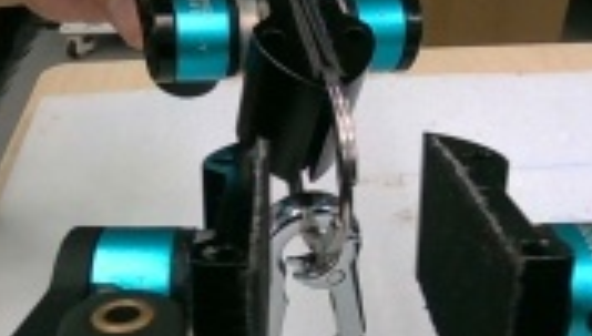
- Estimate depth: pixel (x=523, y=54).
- About 0.643 m.
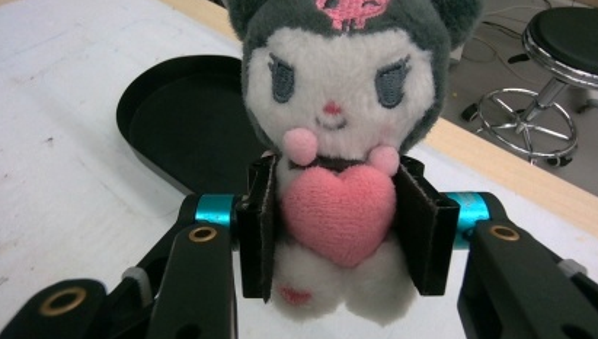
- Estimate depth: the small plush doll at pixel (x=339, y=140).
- About 0.088 m.
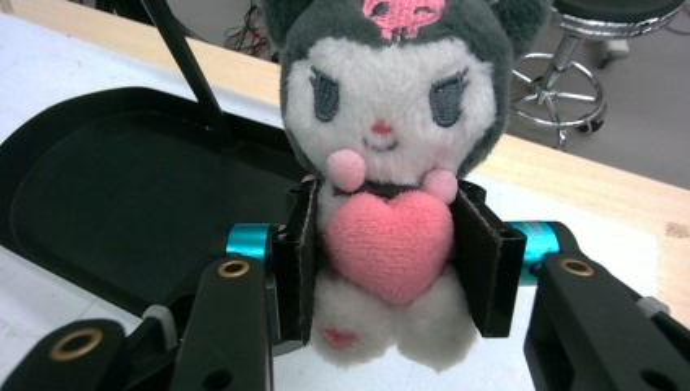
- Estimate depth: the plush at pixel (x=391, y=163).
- About 0.088 m.
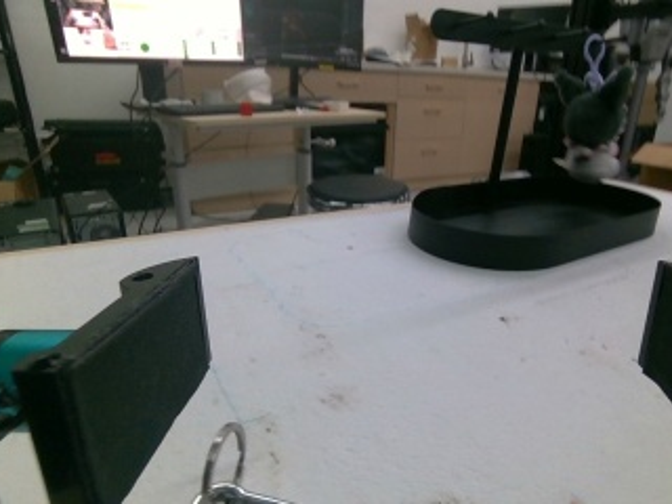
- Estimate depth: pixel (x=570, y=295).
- About 0.311 m.
